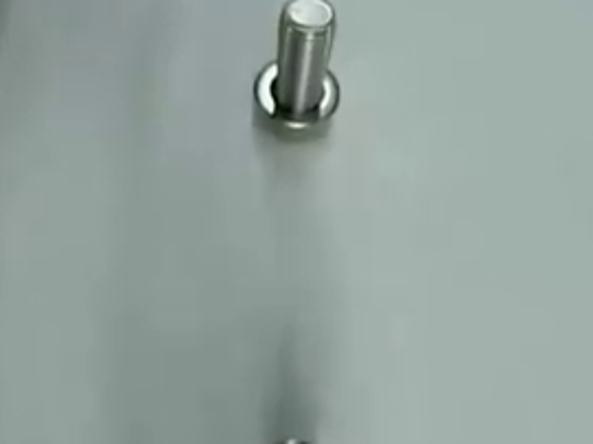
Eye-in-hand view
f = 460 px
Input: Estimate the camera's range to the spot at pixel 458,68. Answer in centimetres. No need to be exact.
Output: 23 centimetres.
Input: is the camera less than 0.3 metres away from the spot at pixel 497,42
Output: Yep.
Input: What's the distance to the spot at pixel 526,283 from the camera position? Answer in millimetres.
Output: 192 millimetres.
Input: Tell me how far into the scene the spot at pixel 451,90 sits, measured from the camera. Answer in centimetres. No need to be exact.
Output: 22 centimetres.
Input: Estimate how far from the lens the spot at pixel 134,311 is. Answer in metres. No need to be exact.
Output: 0.18 metres.
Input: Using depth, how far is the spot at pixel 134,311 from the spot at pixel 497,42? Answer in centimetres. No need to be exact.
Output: 23 centimetres.
